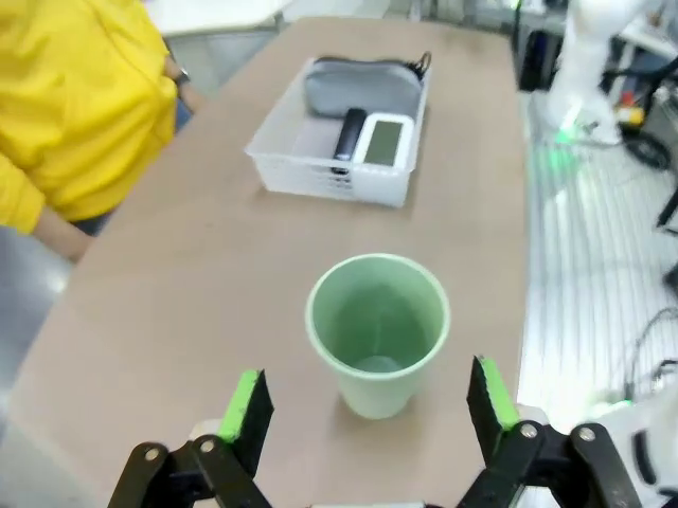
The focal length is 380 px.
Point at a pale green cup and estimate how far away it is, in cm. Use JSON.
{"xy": [376, 329], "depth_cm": 33.0}
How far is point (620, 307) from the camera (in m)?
0.52
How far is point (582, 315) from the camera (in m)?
0.52
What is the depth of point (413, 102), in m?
0.56
